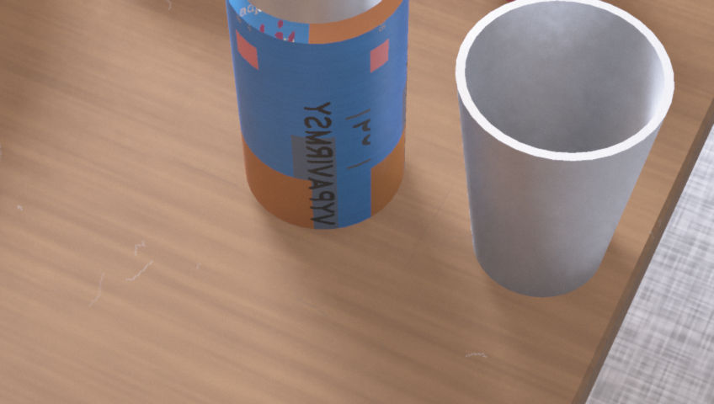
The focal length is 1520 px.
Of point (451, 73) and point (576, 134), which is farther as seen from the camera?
point (451, 73)

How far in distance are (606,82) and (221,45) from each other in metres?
0.181

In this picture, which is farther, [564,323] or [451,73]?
[451,73]

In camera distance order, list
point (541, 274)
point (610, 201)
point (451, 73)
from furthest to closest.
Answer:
point (451, 73)
point (541, 274)
point (610, 201)

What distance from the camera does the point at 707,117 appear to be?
62.1 cm

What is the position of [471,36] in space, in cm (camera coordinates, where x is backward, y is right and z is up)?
(-51.4, 3.9, 5.6)

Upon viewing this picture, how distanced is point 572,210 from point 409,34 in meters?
0.163

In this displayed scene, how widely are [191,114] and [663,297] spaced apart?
0.773 m

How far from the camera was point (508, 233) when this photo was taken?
53.5 centimetres

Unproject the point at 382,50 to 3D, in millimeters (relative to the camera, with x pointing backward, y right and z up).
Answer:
(-511, 9, 51)

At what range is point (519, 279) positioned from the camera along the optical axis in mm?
561

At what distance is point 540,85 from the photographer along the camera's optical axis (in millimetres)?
553

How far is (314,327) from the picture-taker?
0.563 m

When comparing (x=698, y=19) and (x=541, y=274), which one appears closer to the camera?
(x=541, y=274)

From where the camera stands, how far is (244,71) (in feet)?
1.725

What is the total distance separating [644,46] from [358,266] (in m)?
0.139

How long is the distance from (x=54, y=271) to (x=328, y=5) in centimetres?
16.8

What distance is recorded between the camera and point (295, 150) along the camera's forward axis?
543 mm

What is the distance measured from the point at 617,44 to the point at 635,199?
0.090m

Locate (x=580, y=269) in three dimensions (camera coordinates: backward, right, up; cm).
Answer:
(-55.6, 8.2, -2.5)

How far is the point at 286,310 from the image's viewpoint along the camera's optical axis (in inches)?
22.34

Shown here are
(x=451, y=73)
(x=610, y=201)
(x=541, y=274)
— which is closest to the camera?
(x=610, y=201)

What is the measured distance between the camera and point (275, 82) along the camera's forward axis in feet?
1.692
